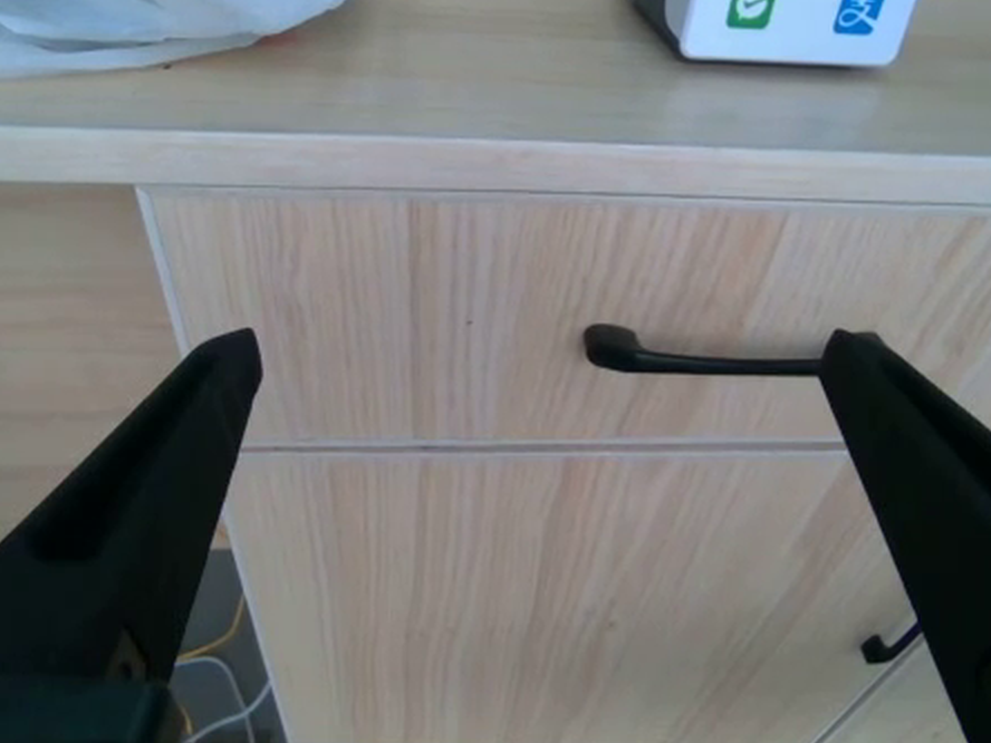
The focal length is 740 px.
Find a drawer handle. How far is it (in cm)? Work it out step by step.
Location: (706, 360)
Edges: (583, 342), (779, 376)
Size in the image = sqrt((779 - 583)^2 + (376 - 342)^2) = 199 px
Physical size ≈ 8.1 cm
Distance = focal length * physical size / size in the image = 740 * 8.1 / 199 = 30.1 cm
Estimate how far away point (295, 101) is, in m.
0.251
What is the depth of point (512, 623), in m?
0.446
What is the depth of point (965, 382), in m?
0.327
